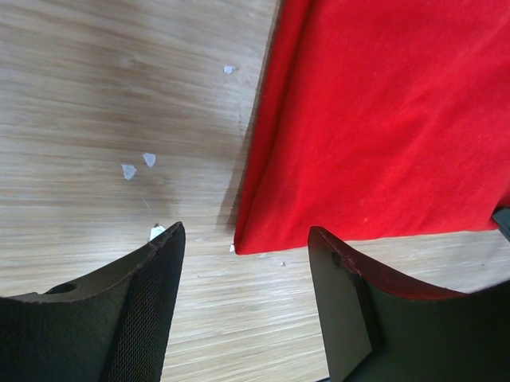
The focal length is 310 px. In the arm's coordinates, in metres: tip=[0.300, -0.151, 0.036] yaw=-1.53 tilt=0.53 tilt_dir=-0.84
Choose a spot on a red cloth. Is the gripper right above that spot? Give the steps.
Red cloth: at (381, 135)
Spot straight below the gripper: (229, 204)
Offset right in the image ≈ 0.086 m
Offset up in the image ≈ 0.030 m
Image right, in the arm's axes = (cos(yaw), sin(yaw)) = (cos(-1.53), sin(-1.53)) = (0.041, -0.999)
Image up, in the arm's axes = (-sin(yaw), cos(yaw)) = (0.999, 0.041)
Move = offset right × image right + offset up × image up = 0.086 × (0.041, -0.999) + 0.030 × (0.999, 0.041) = (0.033, -0.085) m
Goal = tip + move = (0.300, -0.151) + (0.033, -0.085) = (0.333, -0.236) m
Distance to move = √(0.033² + (-0.085)²) = 0.091 m
Lined up (within 0.02 m)? 0.091 ≥ 0.02, so no
